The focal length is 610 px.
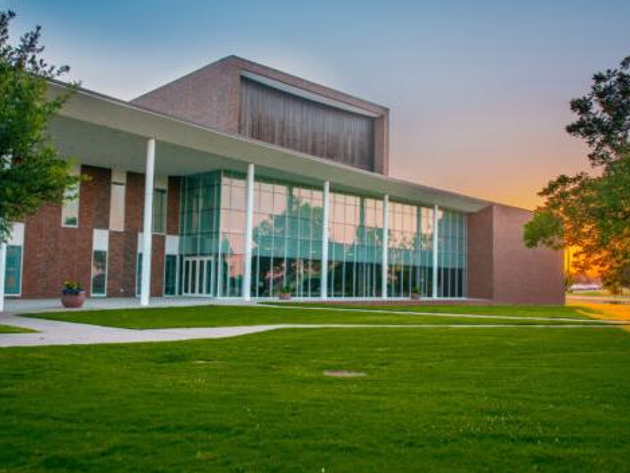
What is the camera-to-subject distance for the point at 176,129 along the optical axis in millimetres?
31571

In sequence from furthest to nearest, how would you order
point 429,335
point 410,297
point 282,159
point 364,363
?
1. point 410,297
2. point 282,159
3. point 429,335
4. point 364,363

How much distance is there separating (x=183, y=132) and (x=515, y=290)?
3893cm

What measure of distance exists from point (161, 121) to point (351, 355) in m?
20.3

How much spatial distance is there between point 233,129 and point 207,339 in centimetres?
2688

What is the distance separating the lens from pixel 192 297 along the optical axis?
3946 cm

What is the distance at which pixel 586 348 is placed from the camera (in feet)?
54.4

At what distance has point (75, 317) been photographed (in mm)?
23634

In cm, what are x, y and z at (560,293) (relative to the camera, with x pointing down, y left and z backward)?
(602, -2595, -6376)

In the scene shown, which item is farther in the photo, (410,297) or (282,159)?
(410,297)

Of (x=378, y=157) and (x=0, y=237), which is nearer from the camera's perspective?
(x=0, y=237)

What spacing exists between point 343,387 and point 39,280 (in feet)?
102

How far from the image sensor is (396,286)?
50.8 m

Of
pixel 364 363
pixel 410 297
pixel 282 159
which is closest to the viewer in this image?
pixel 364 363

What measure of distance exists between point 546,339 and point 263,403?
524 inches

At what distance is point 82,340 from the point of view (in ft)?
52.5

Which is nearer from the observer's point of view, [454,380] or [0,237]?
[454,380]

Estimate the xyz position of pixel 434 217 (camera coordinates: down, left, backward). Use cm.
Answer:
(-175, -1075, -5444)

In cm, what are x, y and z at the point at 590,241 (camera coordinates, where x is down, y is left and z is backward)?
(23, -1358, -2980)

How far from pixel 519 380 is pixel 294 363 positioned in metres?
4.44

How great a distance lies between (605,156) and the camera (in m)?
33.3

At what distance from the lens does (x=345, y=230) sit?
46.1 metres

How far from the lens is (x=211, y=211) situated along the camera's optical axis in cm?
3962
